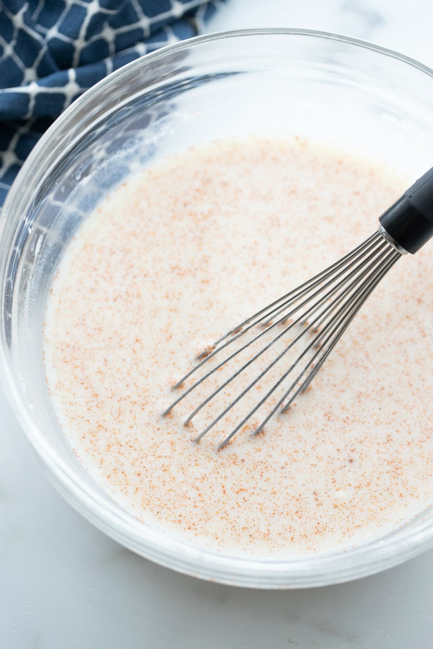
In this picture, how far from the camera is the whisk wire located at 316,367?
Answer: It's roughly 46.8 centimeters from the lens.
